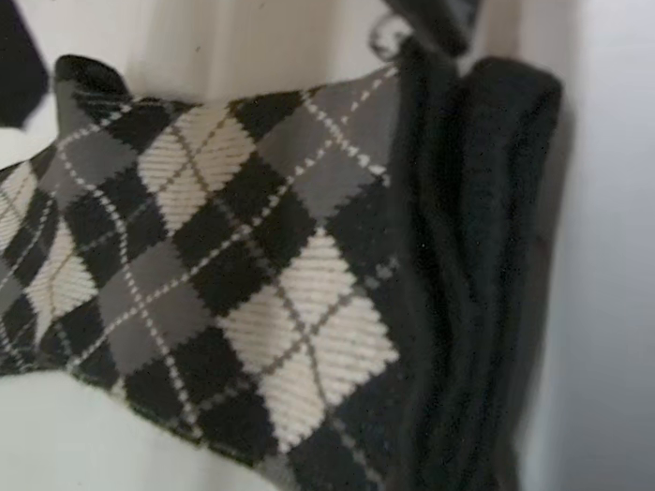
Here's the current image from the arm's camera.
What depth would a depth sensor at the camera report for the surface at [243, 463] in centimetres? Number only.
14.2

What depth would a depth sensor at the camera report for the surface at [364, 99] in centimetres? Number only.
12.7

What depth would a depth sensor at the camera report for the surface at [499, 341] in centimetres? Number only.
9.5

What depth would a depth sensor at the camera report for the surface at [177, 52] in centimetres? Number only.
21.9

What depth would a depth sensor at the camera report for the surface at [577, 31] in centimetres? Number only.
10.2

